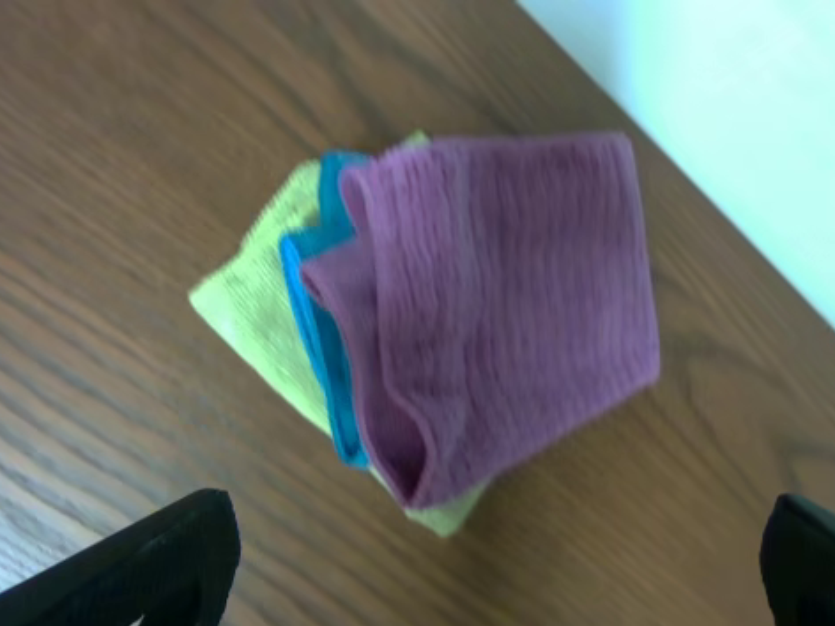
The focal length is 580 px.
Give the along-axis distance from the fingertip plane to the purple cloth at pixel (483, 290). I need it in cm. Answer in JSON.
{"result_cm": 13.4}

